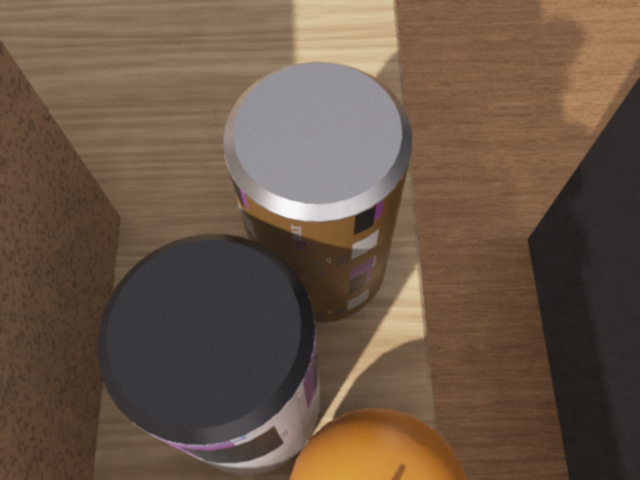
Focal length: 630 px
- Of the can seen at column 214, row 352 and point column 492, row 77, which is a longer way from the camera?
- point column 492, row 77
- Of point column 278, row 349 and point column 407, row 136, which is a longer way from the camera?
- point column 407, row 136
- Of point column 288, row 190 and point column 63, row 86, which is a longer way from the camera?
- point column 63, row 86
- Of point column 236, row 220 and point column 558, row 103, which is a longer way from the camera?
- point column 558, row 103
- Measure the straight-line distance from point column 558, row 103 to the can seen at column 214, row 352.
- around 123.1 centimetres
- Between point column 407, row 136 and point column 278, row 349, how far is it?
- around 8.6 centimetres
